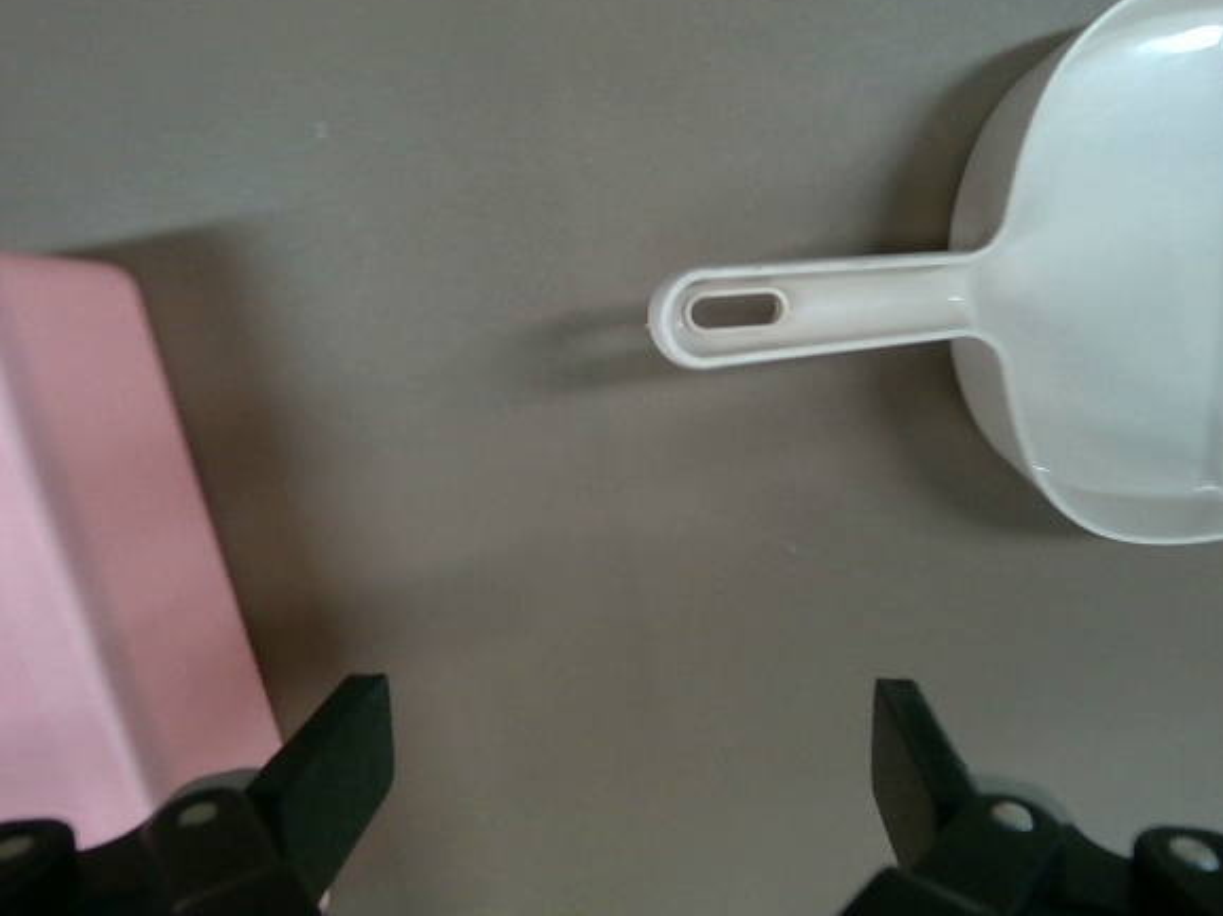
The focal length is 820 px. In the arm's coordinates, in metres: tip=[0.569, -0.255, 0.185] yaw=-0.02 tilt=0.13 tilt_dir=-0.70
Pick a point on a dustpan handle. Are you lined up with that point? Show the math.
Dustpan handle: at (811, 307)
Spot straight below the gripper: (613, 488)
Gap right in the picture: about 0.064 m
Gap up in the picture: about 0.078 m
Picture right, in the arm's axes = (cos(yaw), sin(yaw)) = (cos(-0.02), sin(-0.02)) = (1.000, -0.020)
Picture up, in the arm's axes = (-sin(yaw), cos(yaw)) = (0.020, 1.000)
Move = gap right * picture right + gap up * picture up = 0.064 * (1.000, -0.020) + 0.078 * (0.020, 1.000) = (0.066, 0.077) m
New position = tip + move = (0.569, -0.255) + (0.066, 0.077) = (0.635, -0.178) m
Distance to move = sqrt(0.066^2 + 0.077^2) = 0.101 m
Lined up (within 0.02 m)? 0.101 >= 0.02, so no
